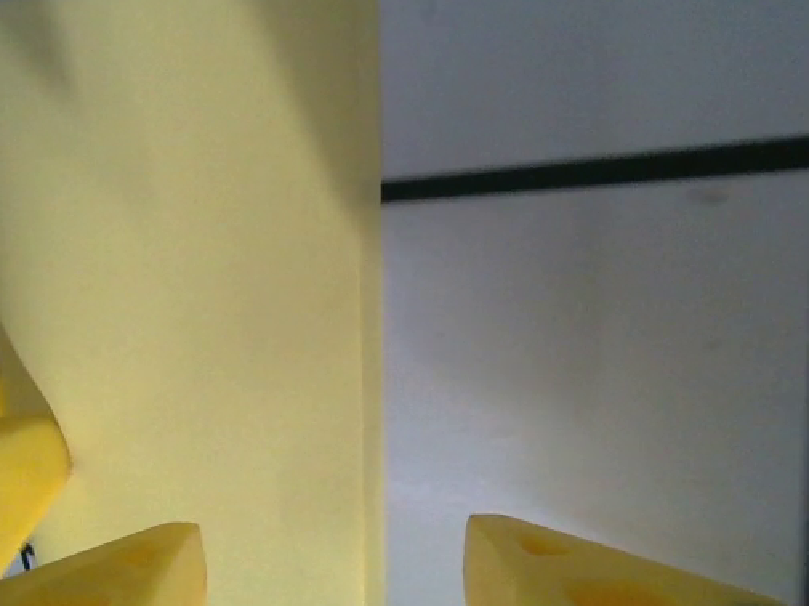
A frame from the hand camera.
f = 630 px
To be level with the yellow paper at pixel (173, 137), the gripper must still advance 5.2cm.
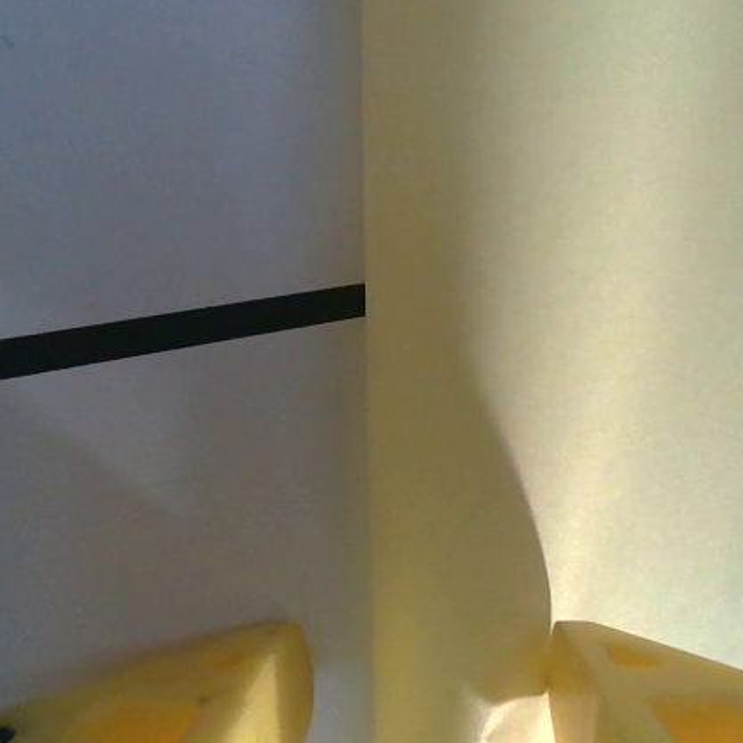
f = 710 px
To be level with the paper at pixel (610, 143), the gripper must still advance 3.0cm.
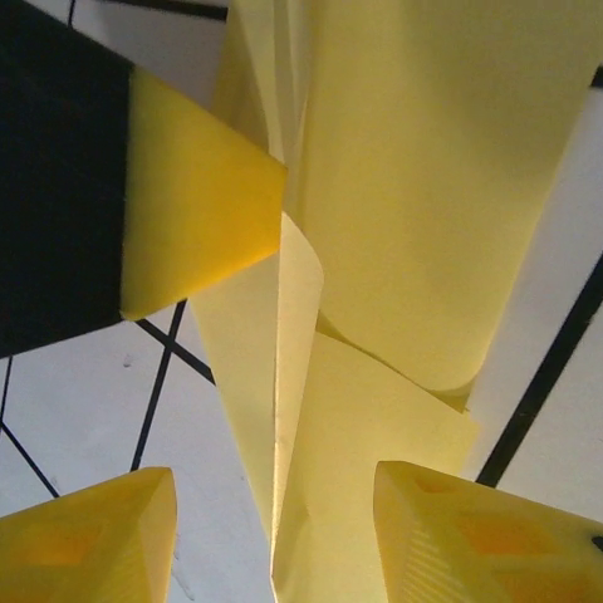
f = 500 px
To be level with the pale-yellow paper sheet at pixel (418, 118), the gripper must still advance 4.8cm.
